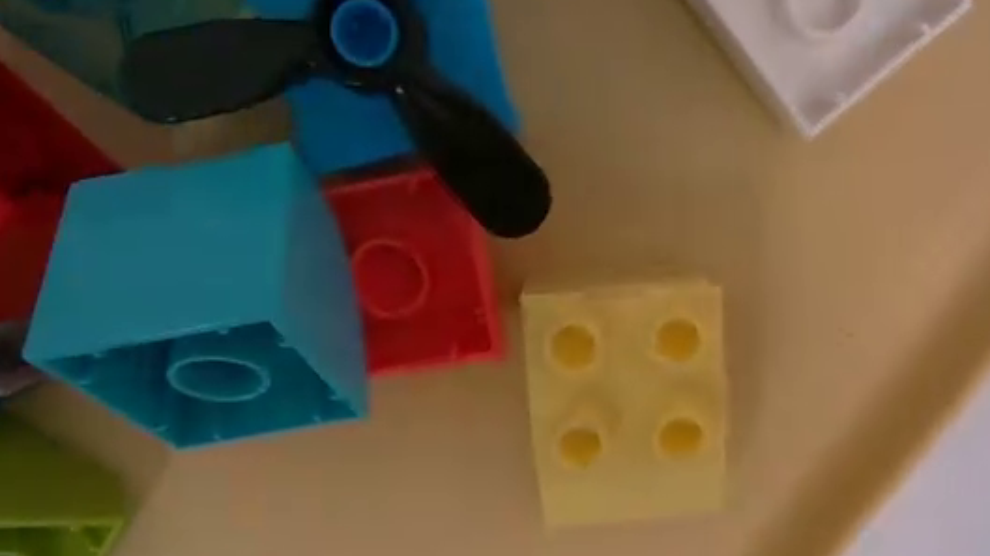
Please compute the straight-line distance between the yellow block at 629,403 and the teal block at 201,289. (in millimeters) Just the number.
Answer: 66
Does the yellow block at 629,403 measure less than 15 mm from side to side?
Answer: no
So how far is the red block at 410,266 from the black propeller at 444,124 in millimeters? Just the number.
Answer: 27
How wide is the red block at 410,266, so I know how far to open the claw in millimeters? Just the number.
Answer: 23
Which one is more in the foreground, the teal block at 201,289 or the yellow block at 629,403?
Answer: teal block
